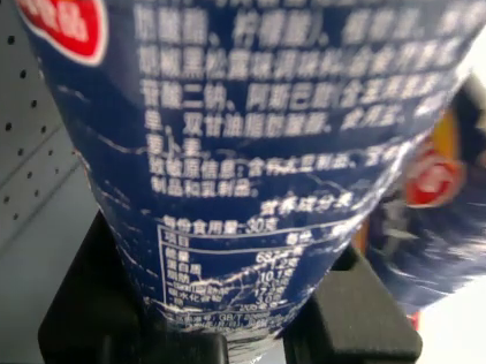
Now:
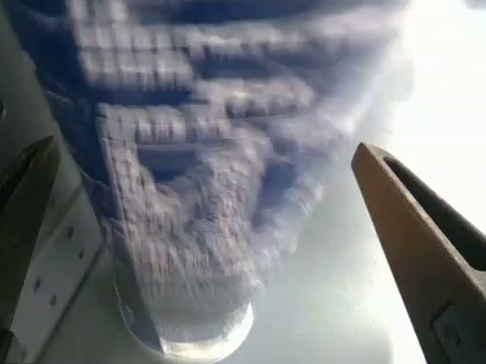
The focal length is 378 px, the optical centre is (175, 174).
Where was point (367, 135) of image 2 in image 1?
hidden
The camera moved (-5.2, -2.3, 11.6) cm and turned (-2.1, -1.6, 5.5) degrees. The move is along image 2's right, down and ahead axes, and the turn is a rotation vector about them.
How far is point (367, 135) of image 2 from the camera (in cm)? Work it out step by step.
Match in image 1: hidden, so can't triangulate
Depth by eye ~ 26.3 cm
